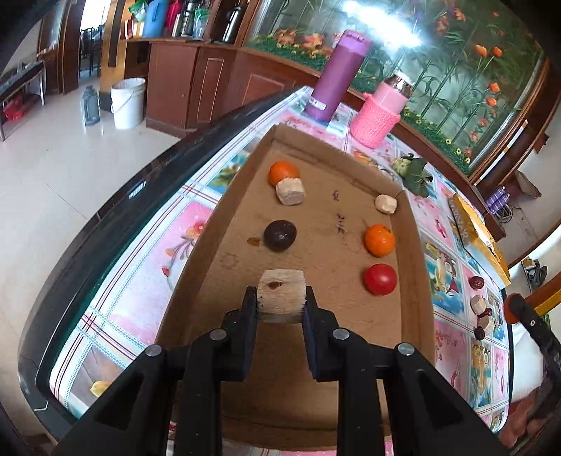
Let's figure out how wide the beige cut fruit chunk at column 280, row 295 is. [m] 0.025 metres
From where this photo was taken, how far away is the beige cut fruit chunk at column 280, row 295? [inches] 4.3 inches
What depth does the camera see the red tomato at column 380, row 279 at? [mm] 174 millimetres
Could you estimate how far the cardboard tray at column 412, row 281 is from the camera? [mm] 199 millimetres
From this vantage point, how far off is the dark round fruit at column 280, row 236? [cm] 17.0 centimetres
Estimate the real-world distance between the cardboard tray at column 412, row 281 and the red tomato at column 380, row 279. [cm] 6.2 centimetres
